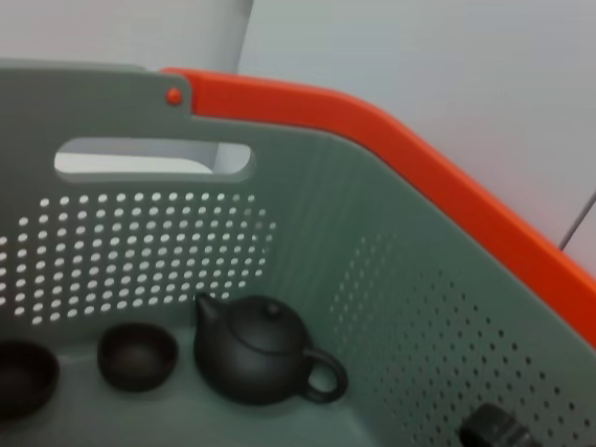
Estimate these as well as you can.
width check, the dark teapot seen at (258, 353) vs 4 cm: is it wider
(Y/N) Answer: Y.
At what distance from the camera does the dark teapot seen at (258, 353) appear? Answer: 39.4 cm.
